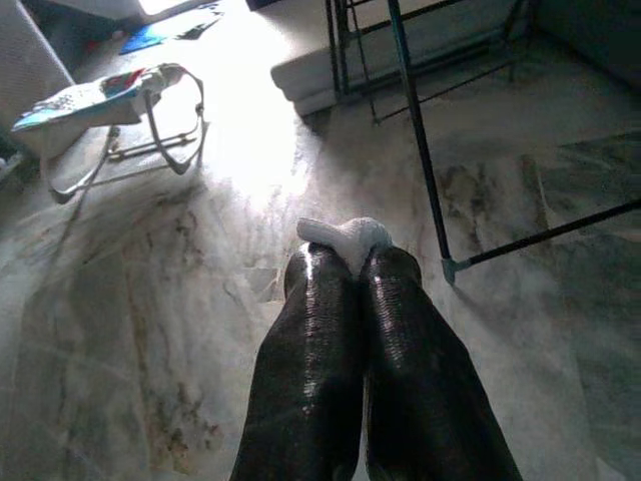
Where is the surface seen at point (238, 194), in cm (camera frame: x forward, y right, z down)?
(109.5, -22.8, -12.1)

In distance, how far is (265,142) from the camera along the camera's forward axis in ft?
4.022

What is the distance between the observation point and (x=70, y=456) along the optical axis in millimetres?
753

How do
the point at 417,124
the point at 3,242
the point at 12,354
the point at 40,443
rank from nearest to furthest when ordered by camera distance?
the point at 417,124 → the point at 40,443 → the point at 12,354 → the point at 3,242

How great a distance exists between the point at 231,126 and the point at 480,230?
0.872 metres

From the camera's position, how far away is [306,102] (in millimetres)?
1236

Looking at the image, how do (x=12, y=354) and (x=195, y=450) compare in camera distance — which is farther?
(x=12, y=354)

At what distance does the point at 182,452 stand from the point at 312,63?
99.9 centimetres

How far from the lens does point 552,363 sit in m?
0.649

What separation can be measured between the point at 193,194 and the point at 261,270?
1.253 ft

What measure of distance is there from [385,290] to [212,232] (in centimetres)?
99.8

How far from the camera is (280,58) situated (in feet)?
3.776

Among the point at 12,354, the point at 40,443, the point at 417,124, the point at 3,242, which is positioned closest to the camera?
the point at 417,124

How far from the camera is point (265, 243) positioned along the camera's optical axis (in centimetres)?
96.0

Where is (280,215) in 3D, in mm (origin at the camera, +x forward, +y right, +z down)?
(1004, -105, -59)

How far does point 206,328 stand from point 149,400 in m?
0.170

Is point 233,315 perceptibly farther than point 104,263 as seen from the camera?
No

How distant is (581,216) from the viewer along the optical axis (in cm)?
80.6

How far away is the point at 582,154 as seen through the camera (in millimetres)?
899

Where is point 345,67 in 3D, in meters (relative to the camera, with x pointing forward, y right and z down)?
(1.103, 0.059, -0.470)

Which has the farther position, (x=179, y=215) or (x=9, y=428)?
(x=179, y=215)

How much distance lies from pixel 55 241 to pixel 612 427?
1356 mm

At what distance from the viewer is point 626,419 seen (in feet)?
1.898
